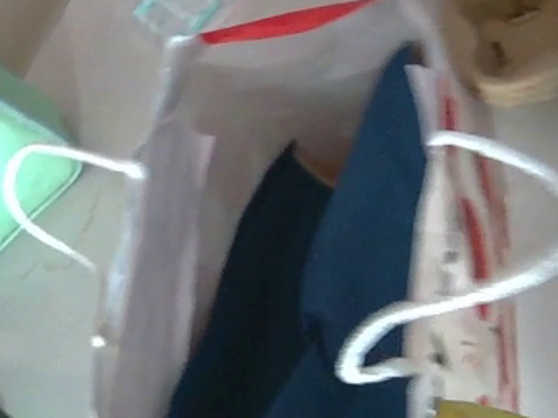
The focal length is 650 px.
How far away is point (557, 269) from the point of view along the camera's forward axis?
43.6 centimetres

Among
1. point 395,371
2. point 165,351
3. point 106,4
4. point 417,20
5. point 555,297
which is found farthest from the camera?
point 106,4

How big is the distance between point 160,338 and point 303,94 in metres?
0.14

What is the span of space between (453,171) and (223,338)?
0.14 meters

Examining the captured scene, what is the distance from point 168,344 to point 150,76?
43.0cm

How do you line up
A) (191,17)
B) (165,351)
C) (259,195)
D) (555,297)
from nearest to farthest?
(165,351), (259,195), (555,297), (191,17)

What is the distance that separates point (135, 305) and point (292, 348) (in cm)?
10.4

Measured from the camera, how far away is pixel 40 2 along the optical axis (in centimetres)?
78.5

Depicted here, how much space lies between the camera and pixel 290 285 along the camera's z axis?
1.164ft

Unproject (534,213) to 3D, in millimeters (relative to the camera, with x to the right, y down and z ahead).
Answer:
(172, 3, 462)

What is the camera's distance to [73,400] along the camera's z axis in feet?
1.88

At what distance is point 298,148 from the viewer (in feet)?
1.30

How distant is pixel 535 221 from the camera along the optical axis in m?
0.46

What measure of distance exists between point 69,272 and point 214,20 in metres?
0.29

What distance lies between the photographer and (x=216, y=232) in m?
0.33

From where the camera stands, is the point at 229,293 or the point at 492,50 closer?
the point at 229,293

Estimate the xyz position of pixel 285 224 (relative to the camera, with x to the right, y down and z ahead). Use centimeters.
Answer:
(0.3, 0.9, 37.1)

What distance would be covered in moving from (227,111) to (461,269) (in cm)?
14.9

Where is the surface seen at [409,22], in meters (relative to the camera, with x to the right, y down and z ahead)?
(0.050, -0.073, 0.259)

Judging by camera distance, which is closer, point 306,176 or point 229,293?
point 229,293

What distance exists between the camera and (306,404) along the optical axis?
27.0 centimetres

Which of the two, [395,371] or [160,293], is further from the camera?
[160,293]

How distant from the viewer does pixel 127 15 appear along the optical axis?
70.2 cm
